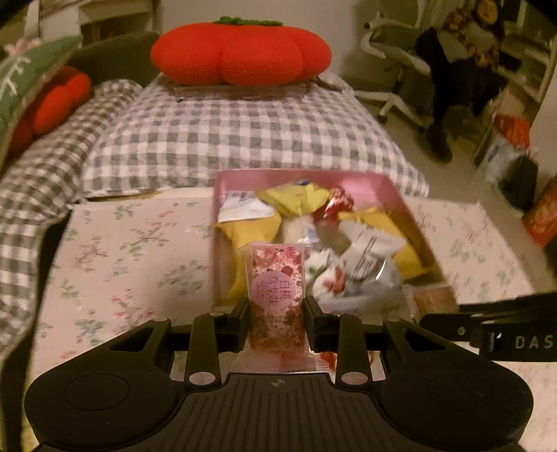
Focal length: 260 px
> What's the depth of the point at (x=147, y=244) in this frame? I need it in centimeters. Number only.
29.0
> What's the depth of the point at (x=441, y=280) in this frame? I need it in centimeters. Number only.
25.3
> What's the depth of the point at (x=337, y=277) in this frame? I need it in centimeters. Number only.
23.9
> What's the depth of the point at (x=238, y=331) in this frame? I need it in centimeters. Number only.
10.2
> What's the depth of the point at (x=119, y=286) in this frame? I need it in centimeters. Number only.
24.9
